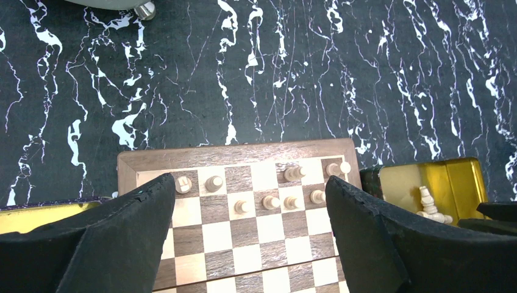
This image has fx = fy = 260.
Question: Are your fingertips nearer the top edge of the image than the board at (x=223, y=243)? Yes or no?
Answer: Yes.

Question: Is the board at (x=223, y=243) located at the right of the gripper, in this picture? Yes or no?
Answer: No

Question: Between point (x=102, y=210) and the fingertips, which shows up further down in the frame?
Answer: In the frame, point (x=102, y=210) appears further down.

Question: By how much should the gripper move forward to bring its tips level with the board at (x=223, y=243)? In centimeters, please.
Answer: 2.2 cm more.

